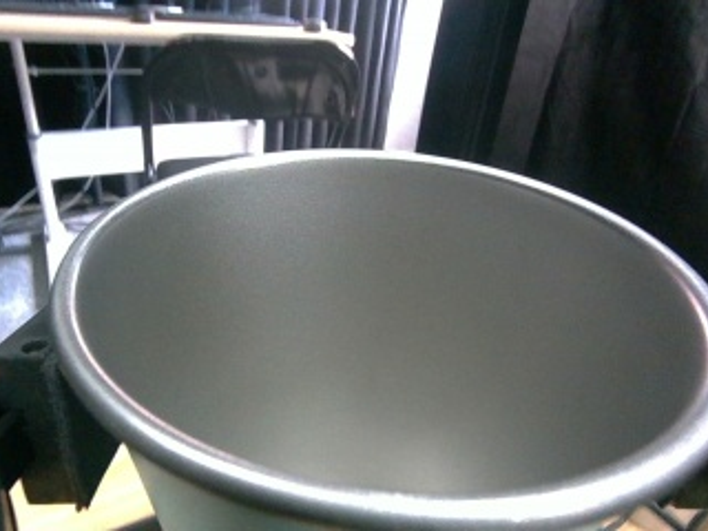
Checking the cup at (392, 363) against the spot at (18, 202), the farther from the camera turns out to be the spot at (18, 202).
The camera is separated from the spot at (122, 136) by 1.5 m.
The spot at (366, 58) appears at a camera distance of 2.2 m.
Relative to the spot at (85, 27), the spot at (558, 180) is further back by 0.3 m.
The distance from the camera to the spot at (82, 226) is 1.7 m.
